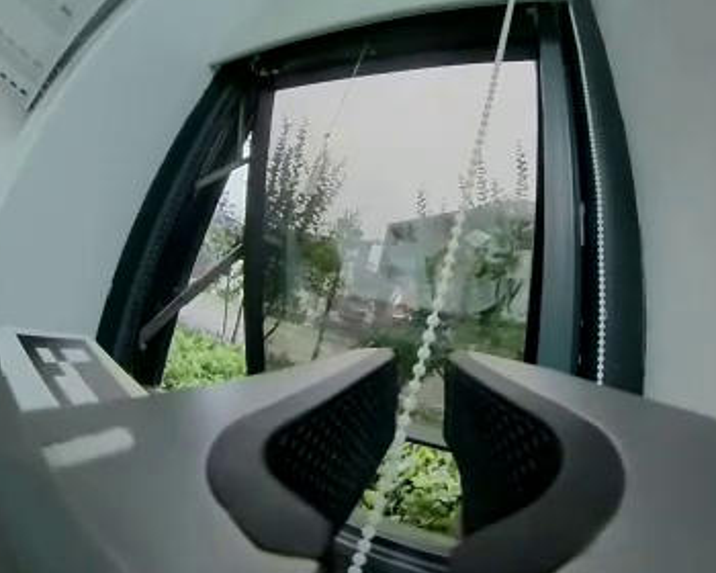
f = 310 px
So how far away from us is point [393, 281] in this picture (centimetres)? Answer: Maybe 58.0 centimetres.
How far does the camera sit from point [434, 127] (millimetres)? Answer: Its depth is about 499 millimetres.
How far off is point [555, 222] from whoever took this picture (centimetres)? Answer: Around 25.4 centimetres.
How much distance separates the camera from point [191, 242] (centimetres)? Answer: Maybe 65.4 centimetres.
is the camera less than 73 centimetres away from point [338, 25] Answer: yes
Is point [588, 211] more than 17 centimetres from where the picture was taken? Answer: yes
